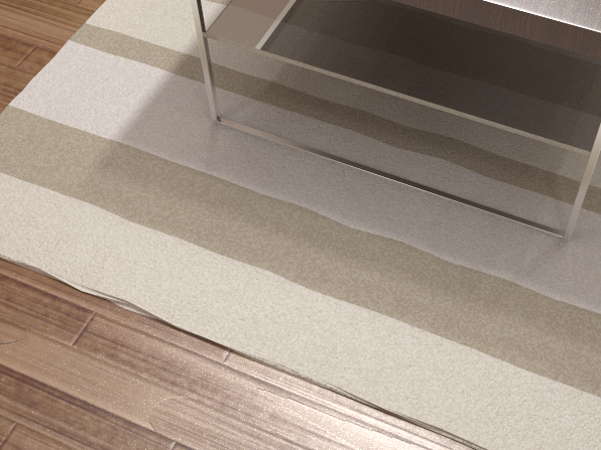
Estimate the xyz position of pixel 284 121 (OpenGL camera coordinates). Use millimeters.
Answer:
(-36, 242, -2093)

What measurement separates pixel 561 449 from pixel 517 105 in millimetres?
659

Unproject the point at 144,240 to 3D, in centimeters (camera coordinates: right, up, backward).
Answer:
(-33, -3, -191)

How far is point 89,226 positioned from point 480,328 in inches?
33.4

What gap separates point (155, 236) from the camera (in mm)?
1914

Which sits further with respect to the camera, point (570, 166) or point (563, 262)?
point (570, 166)

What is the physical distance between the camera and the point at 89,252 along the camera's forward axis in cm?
189

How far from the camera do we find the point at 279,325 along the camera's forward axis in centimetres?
176

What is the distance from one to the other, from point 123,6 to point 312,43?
0.72 metres

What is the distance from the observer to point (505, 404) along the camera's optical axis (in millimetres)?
1638

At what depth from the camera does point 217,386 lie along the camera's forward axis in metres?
1.70

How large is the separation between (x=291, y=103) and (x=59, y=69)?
1.91 feet

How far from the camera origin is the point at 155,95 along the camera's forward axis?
7.09ft

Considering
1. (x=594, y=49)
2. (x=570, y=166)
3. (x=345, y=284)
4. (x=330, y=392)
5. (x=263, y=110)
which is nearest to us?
(x=594, y=49)

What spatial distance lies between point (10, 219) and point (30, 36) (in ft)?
1.97

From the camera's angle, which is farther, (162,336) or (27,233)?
(27,233)

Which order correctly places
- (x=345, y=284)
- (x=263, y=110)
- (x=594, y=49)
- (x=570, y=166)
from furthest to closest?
(x=263, y=110), (x=570, y=166), (x=345, y=284), (x=594, y=49)

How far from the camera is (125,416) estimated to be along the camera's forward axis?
5.49 ft

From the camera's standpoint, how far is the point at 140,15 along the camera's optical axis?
2.34m

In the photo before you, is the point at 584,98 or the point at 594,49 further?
the point at 584,98

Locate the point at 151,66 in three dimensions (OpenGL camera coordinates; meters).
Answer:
(-0.36, 0.39, -2.22)

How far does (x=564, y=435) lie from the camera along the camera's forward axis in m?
1.60

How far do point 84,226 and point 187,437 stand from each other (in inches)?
21.4
